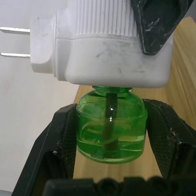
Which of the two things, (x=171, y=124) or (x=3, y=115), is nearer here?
(x=171, y=124)

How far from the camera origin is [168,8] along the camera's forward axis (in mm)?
61

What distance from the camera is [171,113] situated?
3.01 inches

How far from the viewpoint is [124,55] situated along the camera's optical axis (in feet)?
0.213

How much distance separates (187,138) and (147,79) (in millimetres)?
28

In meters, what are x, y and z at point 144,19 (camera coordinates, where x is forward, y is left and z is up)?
(0.061, -0.018, 0.030)

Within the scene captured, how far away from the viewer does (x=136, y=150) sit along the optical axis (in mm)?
90

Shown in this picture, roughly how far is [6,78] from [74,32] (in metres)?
0.285

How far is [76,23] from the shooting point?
0.214ft

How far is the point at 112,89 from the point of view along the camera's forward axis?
0.275ft

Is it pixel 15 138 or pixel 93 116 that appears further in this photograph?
pixel 15 138

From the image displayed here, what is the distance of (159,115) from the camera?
7.6 centimetres

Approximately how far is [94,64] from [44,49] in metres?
0.024

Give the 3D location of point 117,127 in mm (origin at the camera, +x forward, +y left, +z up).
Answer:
(85, -10, -16)

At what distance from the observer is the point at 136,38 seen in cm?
6.4

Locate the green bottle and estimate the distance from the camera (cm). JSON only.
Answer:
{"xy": [110, 127], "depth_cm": 8.5}

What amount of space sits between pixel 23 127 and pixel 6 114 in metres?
0.045
